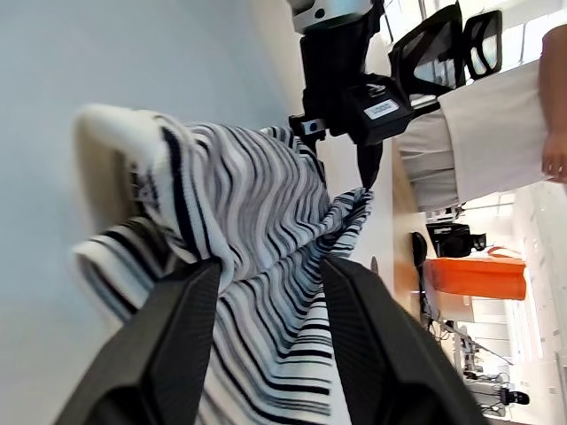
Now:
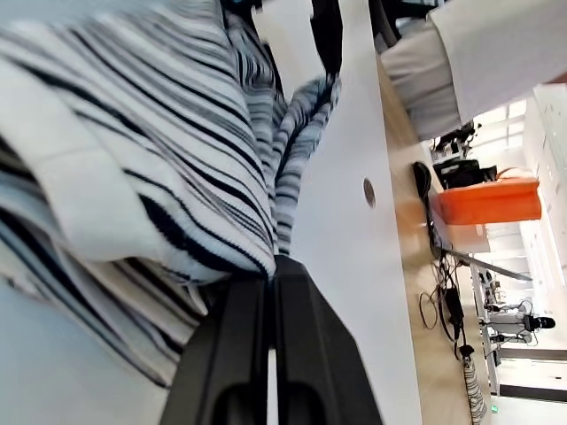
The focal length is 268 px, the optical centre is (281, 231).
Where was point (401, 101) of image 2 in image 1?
[408, 175]
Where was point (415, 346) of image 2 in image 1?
hidden
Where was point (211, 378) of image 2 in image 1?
on the gripper
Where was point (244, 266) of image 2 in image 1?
moved
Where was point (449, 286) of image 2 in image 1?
hidden
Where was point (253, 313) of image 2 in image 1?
on the gripper
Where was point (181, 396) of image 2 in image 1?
on the gripper
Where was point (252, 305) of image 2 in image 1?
on the gripper
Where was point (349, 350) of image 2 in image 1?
on the gripper
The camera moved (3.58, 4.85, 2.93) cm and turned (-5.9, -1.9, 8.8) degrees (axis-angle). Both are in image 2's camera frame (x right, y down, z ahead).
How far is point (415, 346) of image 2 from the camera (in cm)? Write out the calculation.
Match in image 1: hidden, so can't triangulate
Depth ≈ 42.3 cm
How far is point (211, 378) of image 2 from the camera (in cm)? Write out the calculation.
Match in image 1: it moves with the camera, so can't triangulate
Depth ≈ 5.6 cm
